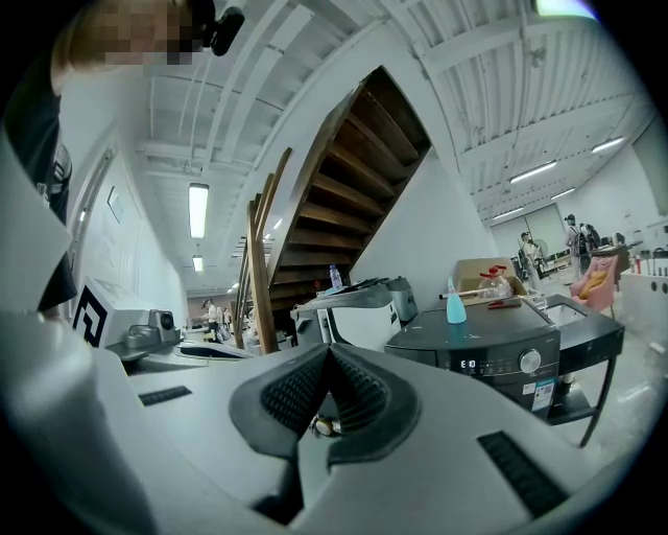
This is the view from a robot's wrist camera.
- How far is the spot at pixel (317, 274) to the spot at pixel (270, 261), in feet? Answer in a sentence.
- The direct distance between the spot at pixel (317, 274) and the spot at pixel (270, 261) works out to 2.4 feet.
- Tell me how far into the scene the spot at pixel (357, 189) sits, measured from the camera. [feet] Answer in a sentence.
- The depth at the spot at pixel (357, 189) is 5.3 feet.
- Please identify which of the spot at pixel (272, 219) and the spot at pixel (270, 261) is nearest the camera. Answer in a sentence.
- In this photo, of the spot at pixel (272, 219) and the spot at pixel (270, 261), the one closer to the camera is the spot at pixel (270, 261).
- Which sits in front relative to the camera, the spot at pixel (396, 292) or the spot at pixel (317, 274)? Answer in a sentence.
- Between the spot at pixel (396, 292) and the spot at pixel (317, 274), the one that comes first in depth is the spot at pixel (396, 292).
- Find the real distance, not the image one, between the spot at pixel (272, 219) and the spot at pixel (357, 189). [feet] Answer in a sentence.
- Measured in 3D, the distance from the spot at pixel (272, 219) to the spot at pixel (357, 189) is 4.1 feet.
